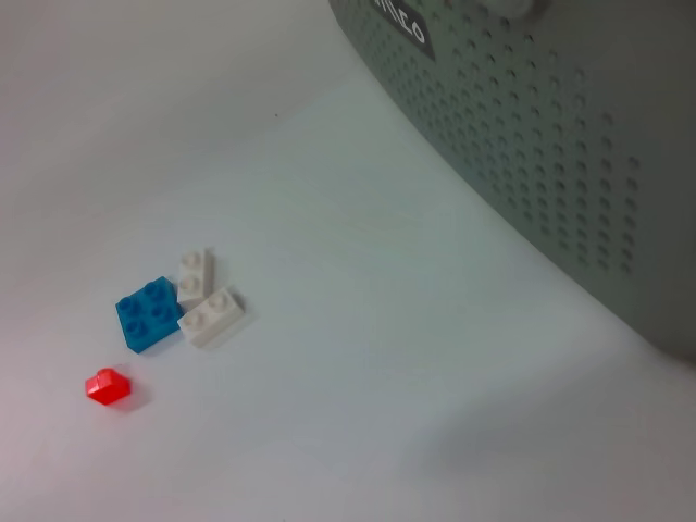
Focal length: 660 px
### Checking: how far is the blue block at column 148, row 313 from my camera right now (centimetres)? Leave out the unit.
35.5

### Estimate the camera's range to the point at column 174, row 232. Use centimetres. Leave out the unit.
39.2

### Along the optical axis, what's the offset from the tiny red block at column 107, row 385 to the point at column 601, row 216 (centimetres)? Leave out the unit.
-11.2

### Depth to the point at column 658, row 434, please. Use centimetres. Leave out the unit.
25.8

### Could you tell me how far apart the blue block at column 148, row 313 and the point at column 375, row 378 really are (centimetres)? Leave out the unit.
13.3

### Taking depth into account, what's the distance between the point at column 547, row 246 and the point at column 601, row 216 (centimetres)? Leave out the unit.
6.1

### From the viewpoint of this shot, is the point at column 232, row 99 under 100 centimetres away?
yes

